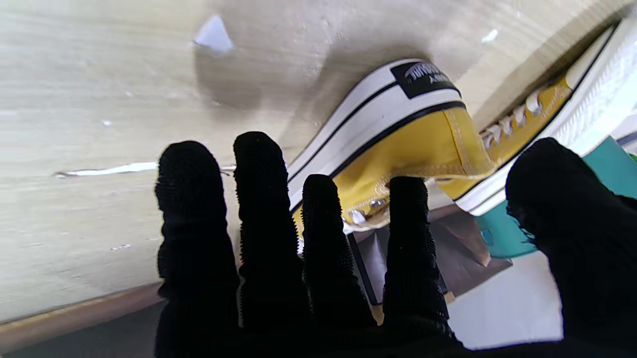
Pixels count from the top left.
Can I get the width of the torn white scrap located at <211, 38>? -> ~1.1 cm
In this picture, how far from the camera is the sole located at <383, 103>? -> ~13.8 cm
Given the torn white scrap located at <211, 38> and the teal basket located at <613, 165>, return the one farther from the camera. -> the teal basket
